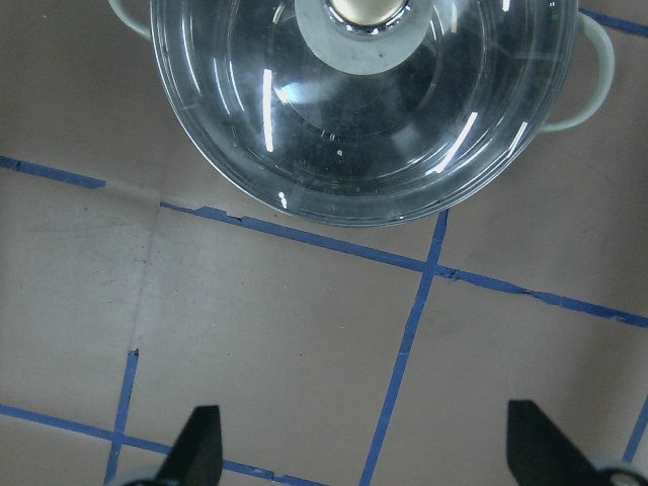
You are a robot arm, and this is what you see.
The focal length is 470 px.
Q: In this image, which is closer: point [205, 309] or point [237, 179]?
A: Point [237, 179].
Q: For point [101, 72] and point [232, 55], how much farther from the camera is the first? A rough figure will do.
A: 2 inches.
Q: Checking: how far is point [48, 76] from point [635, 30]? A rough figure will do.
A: 20 inches.
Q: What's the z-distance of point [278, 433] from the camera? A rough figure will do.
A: 18 inches.
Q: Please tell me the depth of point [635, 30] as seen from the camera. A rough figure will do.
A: 15 inches.
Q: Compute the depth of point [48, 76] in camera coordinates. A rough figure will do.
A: 16 inches.
